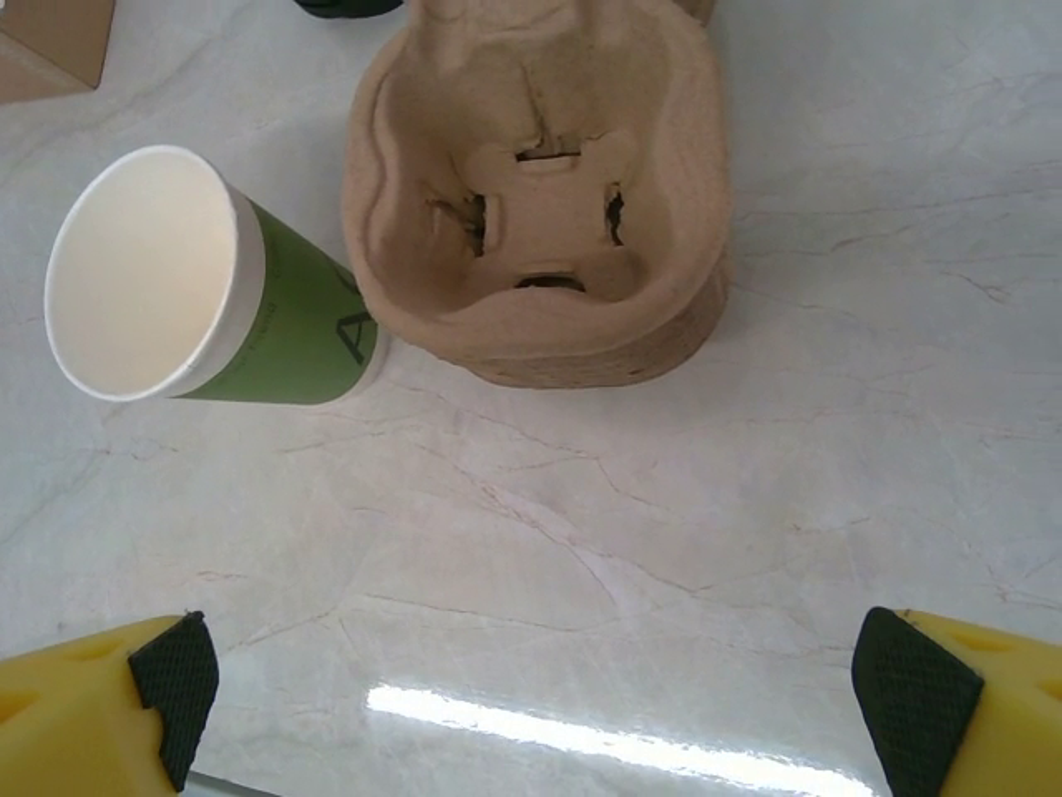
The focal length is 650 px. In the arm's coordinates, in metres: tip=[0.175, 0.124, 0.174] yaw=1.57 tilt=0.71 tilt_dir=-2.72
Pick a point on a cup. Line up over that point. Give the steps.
Cup: pixel (186, 294)
Going straight down, the gripper lands at: (676, 566)
Offset right in the image ≈ -0.140 m
Offset up in the image ≈ 0.091 m
Image right, in the arm's axes = (cos(yaw), sin(yaw)) = (cos(1.57), sin(1.57)) = (0.001, 1.000)
Image up, in the arm's axes = (-sin(yaw), cos(yaw)) = (-1.000, 0.001)
Move = offset right × image right + offset up × image up = -0.140 × (0.001, 1.000) + 0.091 × (-1.000, 0.001) = (-0.091, -0.140) m
New position = tip + move = (0.175, 0.124) + (-0.091, -0.140) = (0.084, -0.016) m
Distance to move = √((-0.091)² + (-0.140)²) = 0.167 m
Lined up to begin with (within 0.02 m)? 0.167 ≥ 0.02, so no
